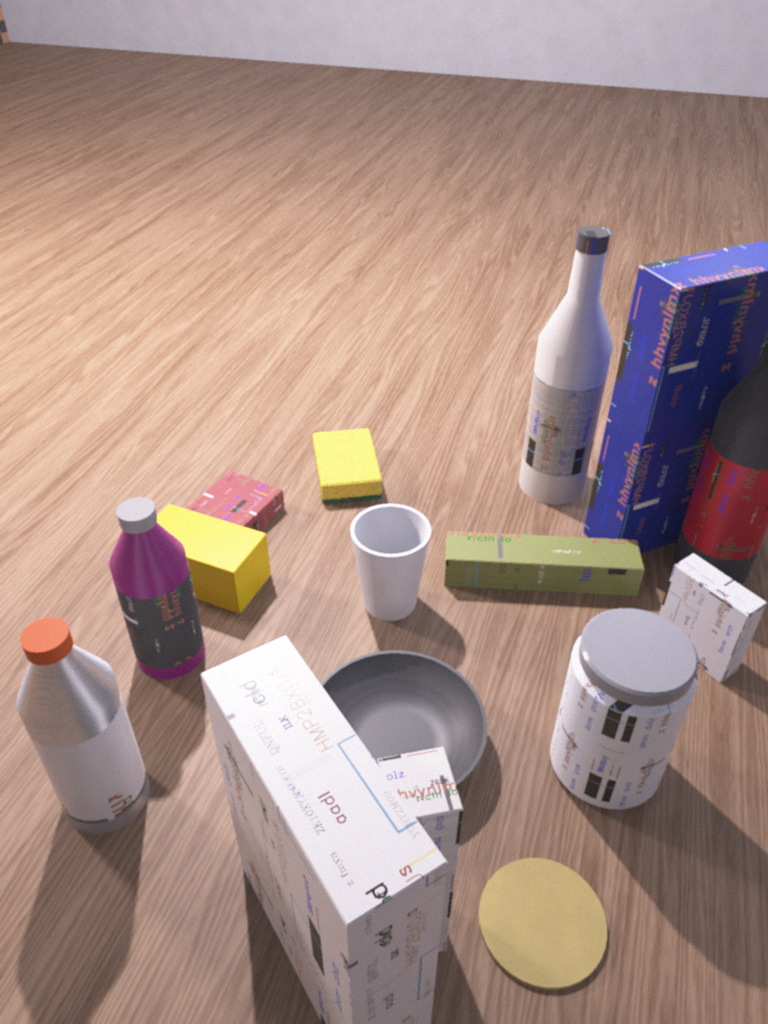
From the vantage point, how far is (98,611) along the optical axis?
2.616ft

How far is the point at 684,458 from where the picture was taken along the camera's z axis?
795mm

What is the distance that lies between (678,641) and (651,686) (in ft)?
0.164

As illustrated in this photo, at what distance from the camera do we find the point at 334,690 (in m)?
0.697

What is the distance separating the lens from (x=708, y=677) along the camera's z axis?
73.7cm

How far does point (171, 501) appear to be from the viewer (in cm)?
93.0

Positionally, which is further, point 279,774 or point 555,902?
point 555,902

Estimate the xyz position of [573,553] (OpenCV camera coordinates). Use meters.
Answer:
(0.189, 0.041, 0.809)

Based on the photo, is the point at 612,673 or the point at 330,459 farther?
the point at 330,459

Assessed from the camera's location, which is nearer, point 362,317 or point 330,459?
point 330,459

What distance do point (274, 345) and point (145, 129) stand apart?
126.6cm

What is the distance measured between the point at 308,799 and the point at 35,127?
2.267m

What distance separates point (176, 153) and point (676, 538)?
1.631 meters

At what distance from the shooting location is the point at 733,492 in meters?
0.752

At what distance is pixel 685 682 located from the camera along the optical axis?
55.3cm

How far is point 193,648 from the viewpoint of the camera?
2.392 ft

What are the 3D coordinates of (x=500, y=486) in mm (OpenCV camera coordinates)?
(137, -30, 954)

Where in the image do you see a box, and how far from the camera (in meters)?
[327,842], 0.379 meters
